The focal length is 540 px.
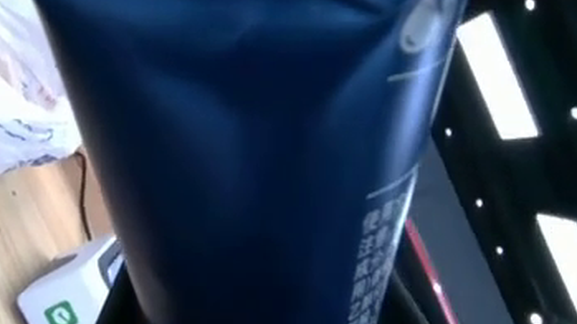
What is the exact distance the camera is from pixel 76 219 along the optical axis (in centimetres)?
54.5

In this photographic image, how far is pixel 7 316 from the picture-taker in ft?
0.990

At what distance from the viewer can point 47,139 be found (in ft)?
1.204

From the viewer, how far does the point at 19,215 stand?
0.397 m

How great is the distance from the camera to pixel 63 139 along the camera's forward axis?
39.1 centimetres

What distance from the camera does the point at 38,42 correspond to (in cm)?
50.4

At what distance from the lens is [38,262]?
0.389 metres

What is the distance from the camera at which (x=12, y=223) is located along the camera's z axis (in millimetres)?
374
